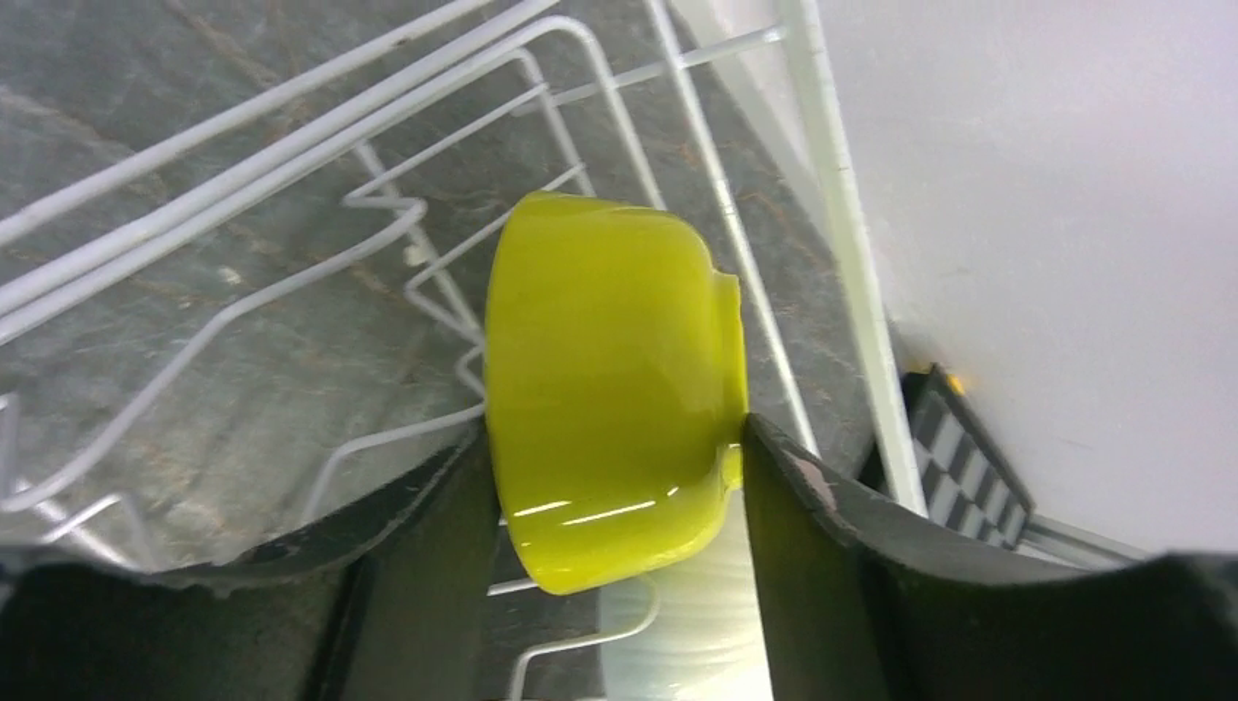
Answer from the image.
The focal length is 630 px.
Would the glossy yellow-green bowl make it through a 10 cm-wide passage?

Yes.

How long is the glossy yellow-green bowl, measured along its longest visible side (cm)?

8.5 cm.

